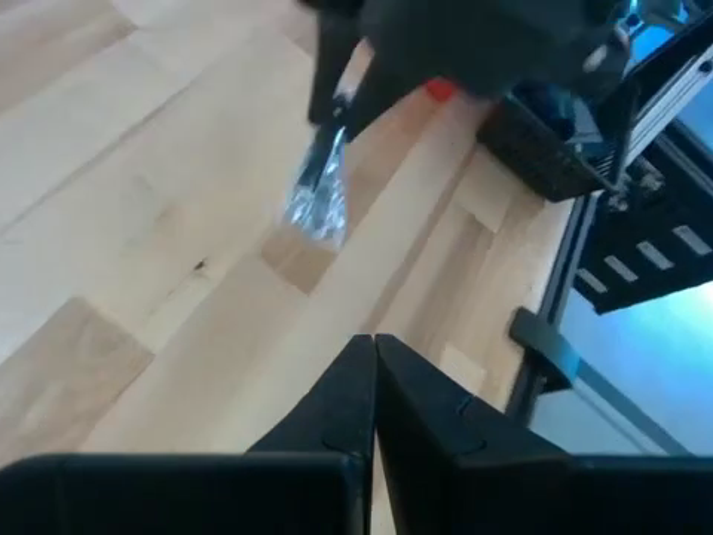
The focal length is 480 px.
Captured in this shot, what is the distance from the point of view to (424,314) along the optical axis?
11.85 inches

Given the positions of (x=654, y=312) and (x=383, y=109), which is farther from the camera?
(x=654, y=312)

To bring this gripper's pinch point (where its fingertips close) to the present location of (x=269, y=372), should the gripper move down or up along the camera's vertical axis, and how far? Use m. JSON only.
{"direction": "down", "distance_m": 0.033}

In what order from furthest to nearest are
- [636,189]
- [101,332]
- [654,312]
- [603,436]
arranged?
[654,312], [603,436], [636,189], [101,332]

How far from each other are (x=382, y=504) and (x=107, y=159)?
22.7 cm

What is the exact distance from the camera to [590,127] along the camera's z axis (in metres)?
0.390

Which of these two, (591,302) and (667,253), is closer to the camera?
(667,253)

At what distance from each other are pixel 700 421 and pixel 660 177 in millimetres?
1670

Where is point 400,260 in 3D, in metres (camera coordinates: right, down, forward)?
(0.027, -0.004, 0.308)

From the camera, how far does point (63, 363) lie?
0.200m

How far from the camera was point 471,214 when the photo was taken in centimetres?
35.5

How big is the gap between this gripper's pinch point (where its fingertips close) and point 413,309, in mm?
191

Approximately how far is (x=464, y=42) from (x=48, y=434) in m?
0.211

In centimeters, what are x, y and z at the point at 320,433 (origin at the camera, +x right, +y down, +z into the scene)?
(-0.5, 2.1, 6.2)

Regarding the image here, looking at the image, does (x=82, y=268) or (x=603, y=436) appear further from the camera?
(x=603, y=436)

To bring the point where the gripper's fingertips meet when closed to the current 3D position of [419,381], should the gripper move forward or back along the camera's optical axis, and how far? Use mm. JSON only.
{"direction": "back", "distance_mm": 30}

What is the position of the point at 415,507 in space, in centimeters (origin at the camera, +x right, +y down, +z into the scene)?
(0.9, 3.6, 7.3)

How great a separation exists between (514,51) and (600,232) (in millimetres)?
513

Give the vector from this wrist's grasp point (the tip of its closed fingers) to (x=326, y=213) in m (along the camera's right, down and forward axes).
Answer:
(-0.019, -0.045, 0.108)

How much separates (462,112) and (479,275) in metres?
0.145

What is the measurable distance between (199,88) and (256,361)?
0.550 feet

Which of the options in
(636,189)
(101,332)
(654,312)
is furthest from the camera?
(654,312)

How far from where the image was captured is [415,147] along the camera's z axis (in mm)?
353

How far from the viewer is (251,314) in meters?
0.249

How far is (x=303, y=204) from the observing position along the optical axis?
216 mm

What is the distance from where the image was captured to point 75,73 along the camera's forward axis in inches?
9.92

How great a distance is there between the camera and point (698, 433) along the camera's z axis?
5.652 feet
